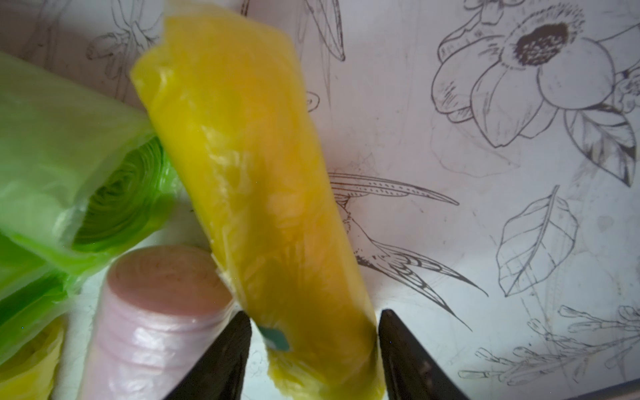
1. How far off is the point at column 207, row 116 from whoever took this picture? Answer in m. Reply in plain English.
The estimated depth of the point at column 207, row 116 from the camera is 0.063 m.
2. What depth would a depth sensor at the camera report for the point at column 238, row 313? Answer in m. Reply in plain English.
The depth at the point at column 238, row 313 is 0.093 m.
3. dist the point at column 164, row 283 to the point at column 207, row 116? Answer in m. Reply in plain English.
The actual distance between the point at column 164, row 283 and the point at column 207, row 116 is close to 0.070 m.
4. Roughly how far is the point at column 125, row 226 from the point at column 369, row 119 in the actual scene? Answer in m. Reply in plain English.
The straight-line distance between the point at column 125, row 226 and the point at column 369, row 119 is 0.121 m.
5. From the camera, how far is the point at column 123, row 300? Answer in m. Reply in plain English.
The point at column 123, row 300 is at a depth of 0.082 m.
